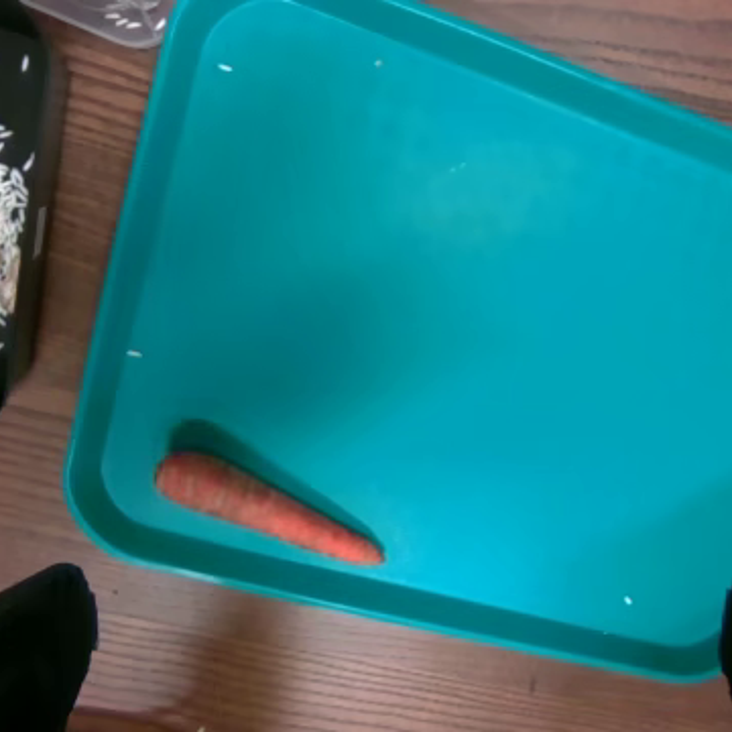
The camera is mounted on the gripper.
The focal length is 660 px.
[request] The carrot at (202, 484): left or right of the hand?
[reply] left
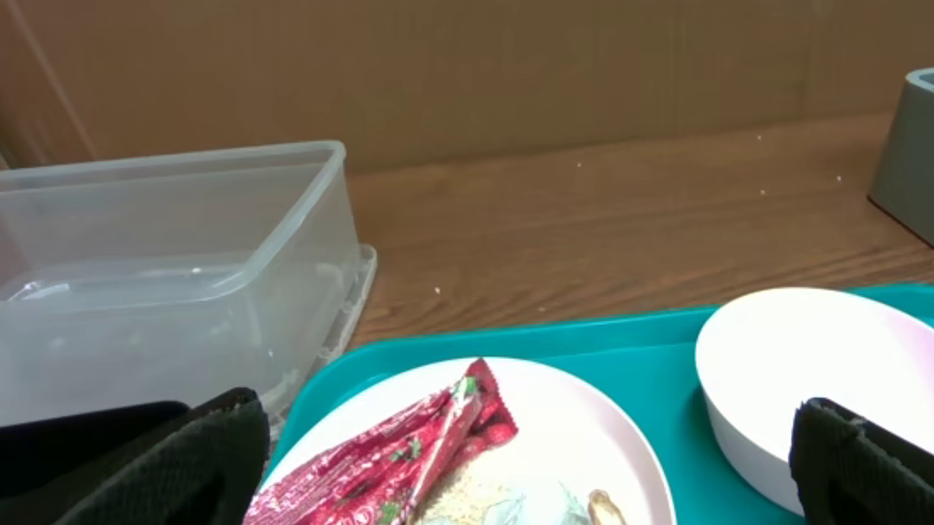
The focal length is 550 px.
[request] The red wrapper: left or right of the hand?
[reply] left
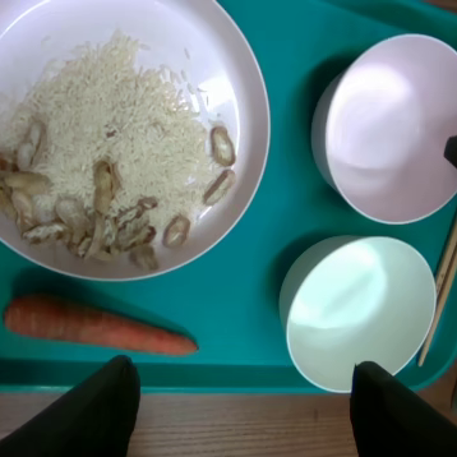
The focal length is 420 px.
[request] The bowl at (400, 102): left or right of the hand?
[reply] right
